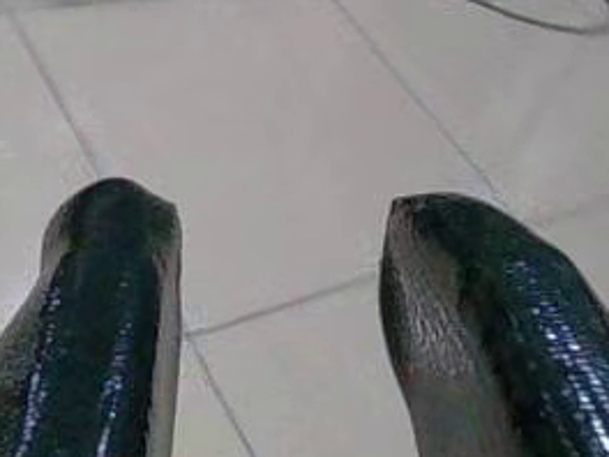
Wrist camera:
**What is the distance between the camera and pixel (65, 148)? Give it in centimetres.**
Somewhere near 105.8 cm.

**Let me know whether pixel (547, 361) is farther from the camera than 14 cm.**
No.

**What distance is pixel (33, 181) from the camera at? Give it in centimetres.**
Somewhere near 101.5 cm.

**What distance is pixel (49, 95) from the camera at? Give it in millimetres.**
Depth: 1099 mm.

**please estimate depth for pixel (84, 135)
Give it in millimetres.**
It's 1079 mm away.

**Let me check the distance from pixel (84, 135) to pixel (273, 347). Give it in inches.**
Roughly 13.1 in in a straight line.

